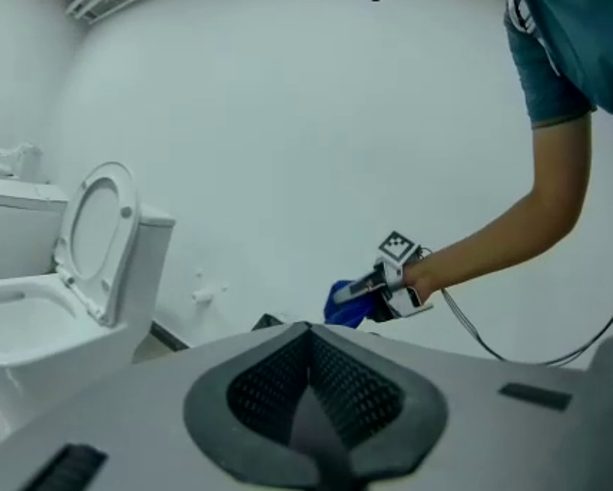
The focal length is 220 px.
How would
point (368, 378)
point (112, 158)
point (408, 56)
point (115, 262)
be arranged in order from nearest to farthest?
point (368, 378), point (115, 262), point (408, 56), point (112, 158)

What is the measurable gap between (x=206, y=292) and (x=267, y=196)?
19.59 inches

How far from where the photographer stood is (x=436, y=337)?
0.77 m

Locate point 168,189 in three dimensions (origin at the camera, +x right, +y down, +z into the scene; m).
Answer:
(-0.710, -0.272, 0.969)

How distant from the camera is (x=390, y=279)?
405 mm

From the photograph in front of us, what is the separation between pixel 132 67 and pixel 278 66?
1322mm

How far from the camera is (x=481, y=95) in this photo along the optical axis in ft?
2.21

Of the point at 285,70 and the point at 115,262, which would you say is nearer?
the point at 115,262

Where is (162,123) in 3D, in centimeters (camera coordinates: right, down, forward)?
(-83.4, -68.0, 98.1)

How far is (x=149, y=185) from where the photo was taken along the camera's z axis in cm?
99.4

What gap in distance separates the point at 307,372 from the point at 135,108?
1.75 metres

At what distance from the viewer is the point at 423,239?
771 millimetres

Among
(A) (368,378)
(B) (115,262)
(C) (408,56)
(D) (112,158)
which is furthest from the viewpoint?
(D) (112,158)

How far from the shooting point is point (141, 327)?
567 mm

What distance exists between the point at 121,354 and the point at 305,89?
1226 mm

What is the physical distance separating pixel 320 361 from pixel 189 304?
103.1 cm

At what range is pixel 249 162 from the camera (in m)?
0.89

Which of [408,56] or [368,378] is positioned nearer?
[368,378]

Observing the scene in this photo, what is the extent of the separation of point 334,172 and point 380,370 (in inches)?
32.76

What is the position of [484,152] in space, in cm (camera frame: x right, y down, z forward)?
(75.4, -37.1, 70.1)

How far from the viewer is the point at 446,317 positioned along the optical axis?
76.1 cm

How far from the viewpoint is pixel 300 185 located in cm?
85.3
